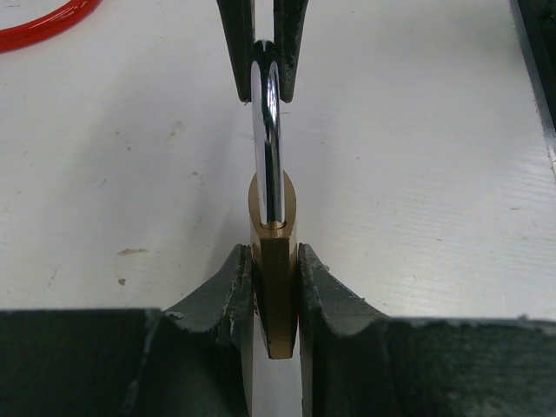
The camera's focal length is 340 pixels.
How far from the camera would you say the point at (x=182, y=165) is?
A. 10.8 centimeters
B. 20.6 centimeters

B

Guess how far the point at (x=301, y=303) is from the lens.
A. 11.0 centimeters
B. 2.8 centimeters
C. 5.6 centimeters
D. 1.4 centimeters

A

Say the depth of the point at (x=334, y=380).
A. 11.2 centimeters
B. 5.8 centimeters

B

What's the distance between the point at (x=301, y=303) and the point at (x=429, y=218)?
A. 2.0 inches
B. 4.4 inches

B

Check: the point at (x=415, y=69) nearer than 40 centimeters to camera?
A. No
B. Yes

B

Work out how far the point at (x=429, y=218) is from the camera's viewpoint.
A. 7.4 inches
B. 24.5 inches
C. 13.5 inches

A

